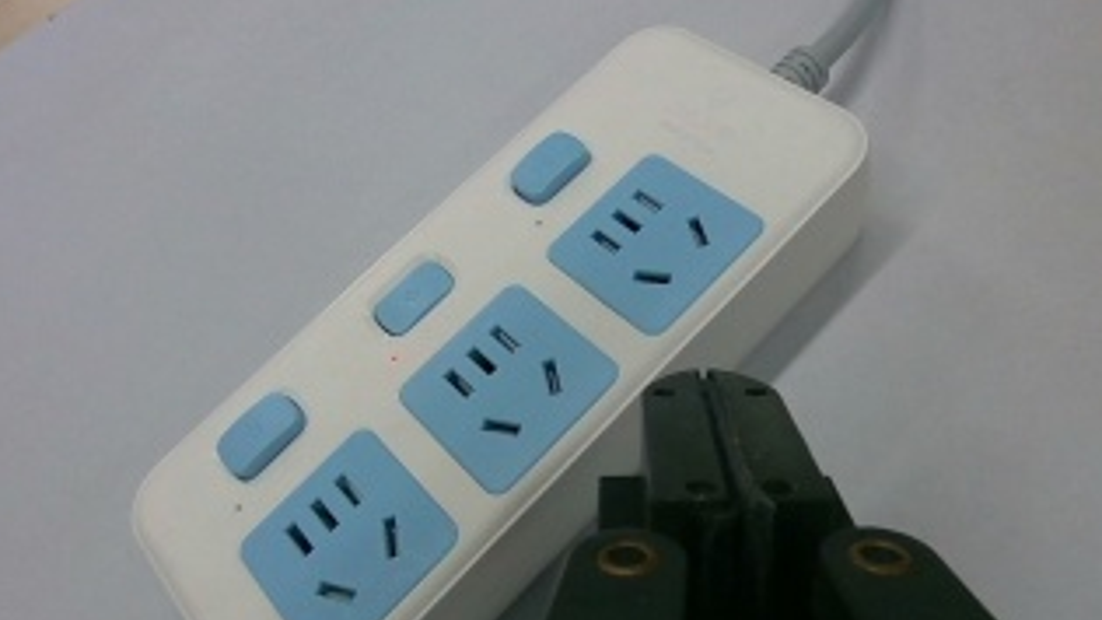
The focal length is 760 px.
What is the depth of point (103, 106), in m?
0.27
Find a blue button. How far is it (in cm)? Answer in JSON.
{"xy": [557, 159], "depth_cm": 17.0}
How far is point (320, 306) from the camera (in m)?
0.21
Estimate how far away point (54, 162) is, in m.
0.26
